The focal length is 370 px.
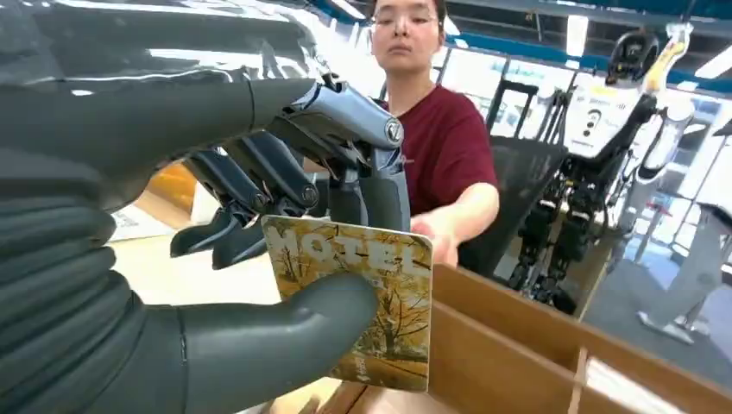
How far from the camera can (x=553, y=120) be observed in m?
1.52

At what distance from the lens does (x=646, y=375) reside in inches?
6.95

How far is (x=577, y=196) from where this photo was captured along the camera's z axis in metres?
1.52

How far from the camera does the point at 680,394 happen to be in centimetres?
17.1

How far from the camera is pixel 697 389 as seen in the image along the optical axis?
0.549 ft

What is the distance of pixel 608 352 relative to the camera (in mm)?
184

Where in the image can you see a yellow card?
(404, 311)
